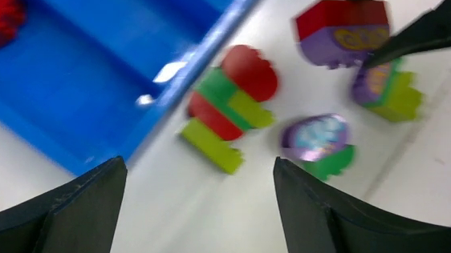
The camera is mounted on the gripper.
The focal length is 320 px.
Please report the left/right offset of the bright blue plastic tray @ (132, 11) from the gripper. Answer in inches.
Left by 3 in.
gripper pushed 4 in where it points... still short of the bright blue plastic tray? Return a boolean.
True
